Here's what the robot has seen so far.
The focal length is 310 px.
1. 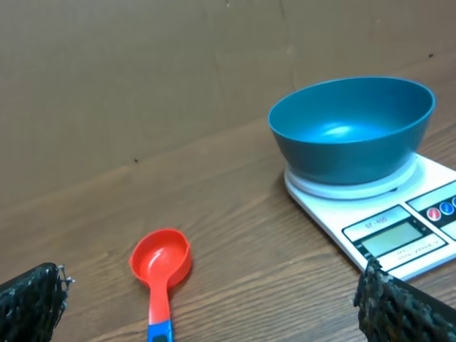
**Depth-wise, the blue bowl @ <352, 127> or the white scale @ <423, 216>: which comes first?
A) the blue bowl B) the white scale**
B

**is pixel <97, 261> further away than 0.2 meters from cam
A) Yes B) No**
A

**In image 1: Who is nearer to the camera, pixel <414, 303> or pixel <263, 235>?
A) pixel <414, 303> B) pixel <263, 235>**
A

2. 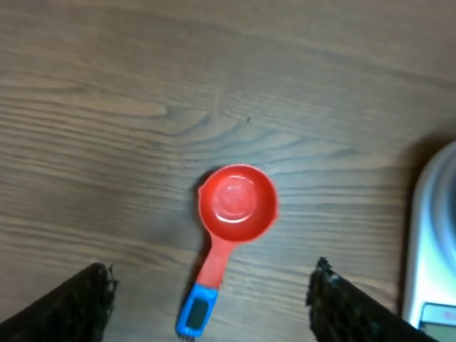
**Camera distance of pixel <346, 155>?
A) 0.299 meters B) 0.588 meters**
A

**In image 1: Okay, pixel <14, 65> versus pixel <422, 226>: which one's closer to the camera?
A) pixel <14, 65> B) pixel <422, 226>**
B

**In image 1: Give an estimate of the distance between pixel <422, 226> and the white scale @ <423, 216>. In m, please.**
0.014 meters

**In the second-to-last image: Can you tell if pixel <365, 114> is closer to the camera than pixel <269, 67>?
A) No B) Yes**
B

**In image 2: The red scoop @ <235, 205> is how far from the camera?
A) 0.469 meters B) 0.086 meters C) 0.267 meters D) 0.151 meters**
C

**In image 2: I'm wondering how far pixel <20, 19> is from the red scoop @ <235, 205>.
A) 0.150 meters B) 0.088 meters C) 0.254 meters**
C

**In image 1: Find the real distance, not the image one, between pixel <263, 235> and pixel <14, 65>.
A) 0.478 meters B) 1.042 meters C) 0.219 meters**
A

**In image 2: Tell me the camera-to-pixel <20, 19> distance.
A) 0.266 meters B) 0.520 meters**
A

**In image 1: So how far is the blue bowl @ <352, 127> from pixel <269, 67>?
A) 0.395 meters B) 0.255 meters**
B

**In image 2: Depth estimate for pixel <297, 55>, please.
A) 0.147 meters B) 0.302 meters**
B

